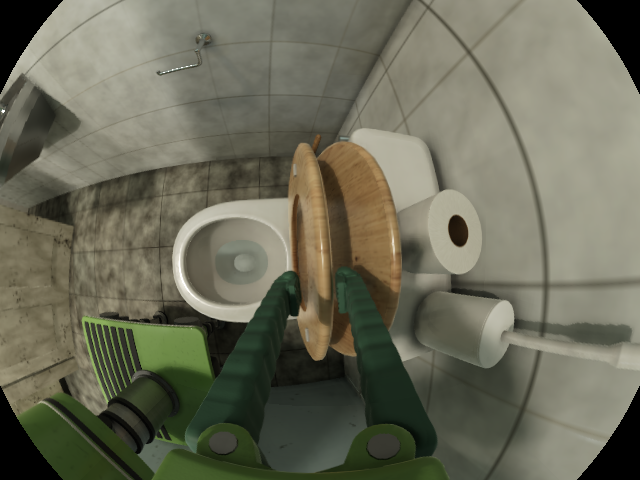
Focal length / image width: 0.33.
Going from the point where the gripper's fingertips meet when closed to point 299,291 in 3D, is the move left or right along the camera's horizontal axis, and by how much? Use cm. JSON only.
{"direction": "left", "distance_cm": 2.0}

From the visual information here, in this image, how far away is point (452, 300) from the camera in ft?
0.854

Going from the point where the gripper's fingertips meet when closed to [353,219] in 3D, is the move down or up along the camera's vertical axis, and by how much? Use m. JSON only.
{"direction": "up", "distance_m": 0.082}

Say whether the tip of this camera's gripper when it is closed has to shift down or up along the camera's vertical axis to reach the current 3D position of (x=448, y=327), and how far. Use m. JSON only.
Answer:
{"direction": "down", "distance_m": 0.066}

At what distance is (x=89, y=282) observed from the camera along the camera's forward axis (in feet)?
2.567

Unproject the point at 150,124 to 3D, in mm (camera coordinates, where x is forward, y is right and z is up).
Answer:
(610, -733, 499)

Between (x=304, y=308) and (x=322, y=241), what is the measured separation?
274 mm

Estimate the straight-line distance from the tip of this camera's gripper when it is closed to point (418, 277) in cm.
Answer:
18.9

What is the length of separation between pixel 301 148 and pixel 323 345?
27.3 cm

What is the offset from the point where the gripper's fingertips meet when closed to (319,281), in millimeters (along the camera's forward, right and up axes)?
(-9, 2, 9)

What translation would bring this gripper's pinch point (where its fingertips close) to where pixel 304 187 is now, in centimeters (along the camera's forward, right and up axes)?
(4.7, -1.8, 12.2)

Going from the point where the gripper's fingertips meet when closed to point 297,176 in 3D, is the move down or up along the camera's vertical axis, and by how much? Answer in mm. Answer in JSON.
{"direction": "up", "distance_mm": 161}

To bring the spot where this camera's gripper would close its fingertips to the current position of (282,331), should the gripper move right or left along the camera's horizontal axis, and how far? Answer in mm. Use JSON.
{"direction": "left", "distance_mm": 26}

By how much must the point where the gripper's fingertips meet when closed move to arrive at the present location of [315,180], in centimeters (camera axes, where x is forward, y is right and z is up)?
(0.5, -0.3, 12.0)

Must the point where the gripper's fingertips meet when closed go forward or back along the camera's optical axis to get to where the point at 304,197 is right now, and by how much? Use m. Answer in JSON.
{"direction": "forward", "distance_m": 0.051}

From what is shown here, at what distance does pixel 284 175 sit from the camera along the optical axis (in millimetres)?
1137

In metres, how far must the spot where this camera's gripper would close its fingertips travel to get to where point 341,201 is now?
0.162

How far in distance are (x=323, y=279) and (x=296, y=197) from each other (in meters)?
0.273

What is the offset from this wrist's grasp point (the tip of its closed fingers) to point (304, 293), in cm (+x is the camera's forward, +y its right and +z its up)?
(36.6, -4.2, -10.1)

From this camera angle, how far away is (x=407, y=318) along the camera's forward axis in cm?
30.8
